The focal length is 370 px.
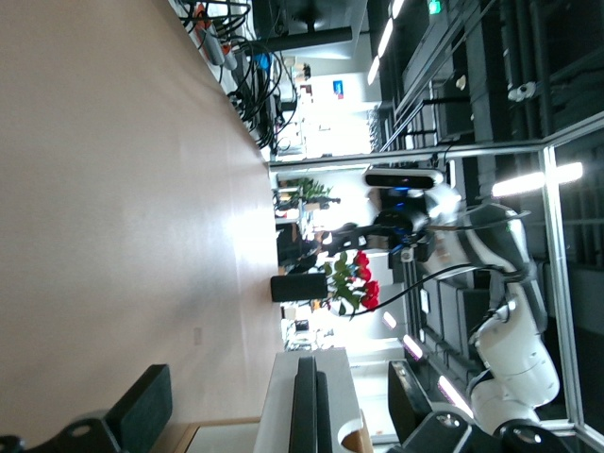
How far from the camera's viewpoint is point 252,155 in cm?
115.3

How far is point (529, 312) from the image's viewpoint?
626 millimetres

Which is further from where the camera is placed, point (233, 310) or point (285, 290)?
point (285, 290)

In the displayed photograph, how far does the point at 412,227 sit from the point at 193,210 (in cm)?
33.1

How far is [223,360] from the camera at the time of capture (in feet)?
1.997

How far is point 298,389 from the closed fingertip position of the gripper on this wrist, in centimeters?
14.7

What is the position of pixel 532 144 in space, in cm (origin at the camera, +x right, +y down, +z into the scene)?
(92.8, -35.0, 147.8)

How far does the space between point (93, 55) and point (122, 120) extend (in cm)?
5.8

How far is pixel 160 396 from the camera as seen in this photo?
13.9cm

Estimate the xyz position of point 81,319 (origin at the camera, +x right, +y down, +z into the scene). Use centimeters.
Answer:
(-15.9, 6.3, 25.8)

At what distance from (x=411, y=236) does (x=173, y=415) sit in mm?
416

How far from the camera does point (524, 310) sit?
2.055 feet

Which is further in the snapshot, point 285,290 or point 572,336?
point 572,336

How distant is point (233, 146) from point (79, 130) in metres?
0.586

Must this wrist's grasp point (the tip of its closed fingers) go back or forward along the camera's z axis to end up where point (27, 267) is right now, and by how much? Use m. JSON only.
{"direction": "forward", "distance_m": 0.050}

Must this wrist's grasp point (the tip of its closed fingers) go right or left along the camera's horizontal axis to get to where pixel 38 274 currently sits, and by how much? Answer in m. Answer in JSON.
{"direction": "left", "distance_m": 0.153}

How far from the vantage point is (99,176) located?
0.296 metres

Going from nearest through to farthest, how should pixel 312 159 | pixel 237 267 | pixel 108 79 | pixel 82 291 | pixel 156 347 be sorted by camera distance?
pixel 82 291 → pixel 108 79 → pixel 156 347 → pixel 237 267 → pixel 312 159

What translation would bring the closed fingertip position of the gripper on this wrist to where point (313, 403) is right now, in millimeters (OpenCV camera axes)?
(17, 67, 109)

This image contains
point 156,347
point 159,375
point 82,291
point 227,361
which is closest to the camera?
point 159,375

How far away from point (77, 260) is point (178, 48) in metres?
0.385

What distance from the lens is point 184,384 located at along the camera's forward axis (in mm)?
433

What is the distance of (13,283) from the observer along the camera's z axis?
0.203m

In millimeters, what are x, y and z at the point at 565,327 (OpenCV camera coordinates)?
(1061, 396, 1475)

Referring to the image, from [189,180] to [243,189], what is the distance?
411 millimetres

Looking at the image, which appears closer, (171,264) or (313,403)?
(313,403)

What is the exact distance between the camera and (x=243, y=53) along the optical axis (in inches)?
36.64
